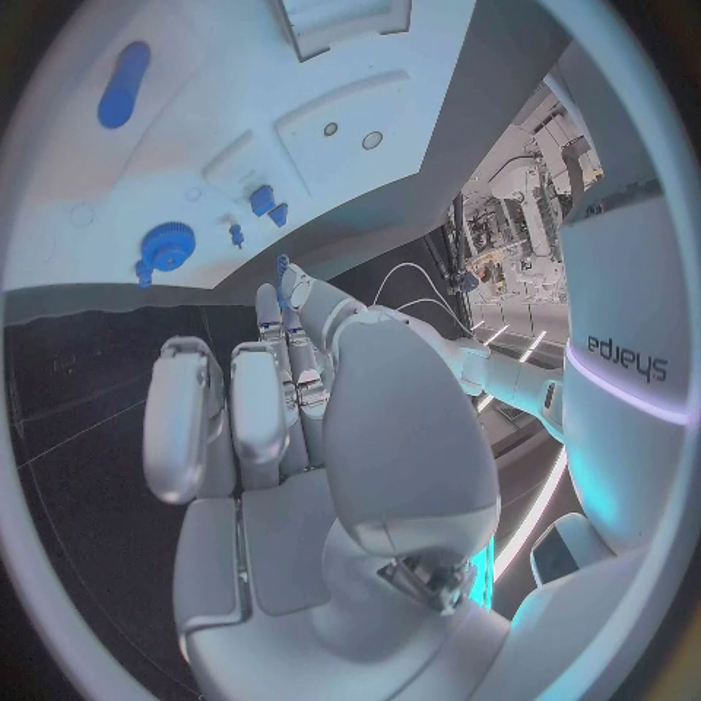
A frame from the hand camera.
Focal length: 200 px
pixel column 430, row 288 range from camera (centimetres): 68.3
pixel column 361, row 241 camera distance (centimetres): 47.9
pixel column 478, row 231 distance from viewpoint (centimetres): 258.4
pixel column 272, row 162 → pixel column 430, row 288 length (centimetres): 66.7
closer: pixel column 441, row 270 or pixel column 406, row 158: pixel column 406, row 158
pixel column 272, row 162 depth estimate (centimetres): 13.9
